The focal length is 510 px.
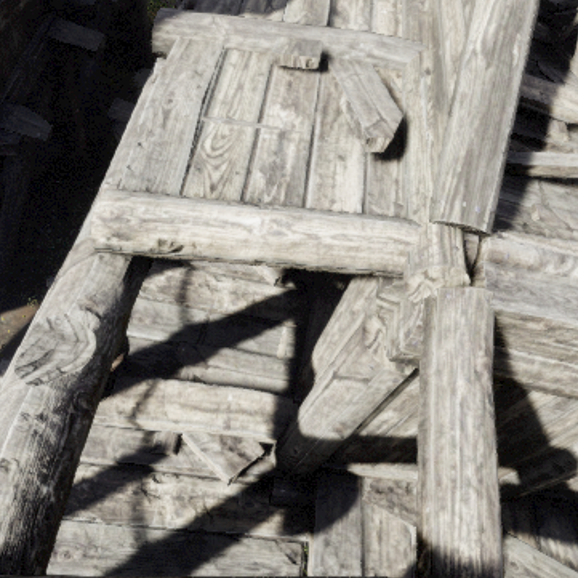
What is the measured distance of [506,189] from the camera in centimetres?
409

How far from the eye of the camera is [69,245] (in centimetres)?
918

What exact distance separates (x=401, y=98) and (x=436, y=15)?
92 centimetres

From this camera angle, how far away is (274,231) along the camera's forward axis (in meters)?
3.40

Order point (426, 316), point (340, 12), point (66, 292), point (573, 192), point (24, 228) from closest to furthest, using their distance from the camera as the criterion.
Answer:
1. point (426, 316)
2. point (66, 292)
3. point (573, 192)
4. point (340, 12)
5. point (24, 228)

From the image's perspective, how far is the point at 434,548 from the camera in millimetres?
2467

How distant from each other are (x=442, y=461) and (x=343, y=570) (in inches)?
109

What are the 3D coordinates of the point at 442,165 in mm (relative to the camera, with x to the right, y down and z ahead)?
(1047, -823, 3365)

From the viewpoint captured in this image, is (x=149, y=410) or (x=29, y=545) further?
(x=149, y=410)

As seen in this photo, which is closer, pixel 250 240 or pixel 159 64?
pixel 250 240

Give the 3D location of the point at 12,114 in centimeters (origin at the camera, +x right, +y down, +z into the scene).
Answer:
(-327, -209, 688)

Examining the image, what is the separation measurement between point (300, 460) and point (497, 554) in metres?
2.75

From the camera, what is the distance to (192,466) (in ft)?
17.2

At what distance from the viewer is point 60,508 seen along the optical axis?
292 cm

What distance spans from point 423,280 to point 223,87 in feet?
8.01

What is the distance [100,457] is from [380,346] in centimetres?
315

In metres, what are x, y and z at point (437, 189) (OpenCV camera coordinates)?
(1.01, -0.66, 3.35)

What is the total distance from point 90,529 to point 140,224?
307 centimetres

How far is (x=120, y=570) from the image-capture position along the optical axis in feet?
15.3

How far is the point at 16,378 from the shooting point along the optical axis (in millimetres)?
3148

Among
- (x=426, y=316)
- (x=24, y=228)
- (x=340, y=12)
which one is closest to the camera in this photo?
(x=426, y=316)

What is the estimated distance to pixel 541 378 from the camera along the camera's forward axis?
351 cm

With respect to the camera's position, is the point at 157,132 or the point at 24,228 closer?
the point at 157,132
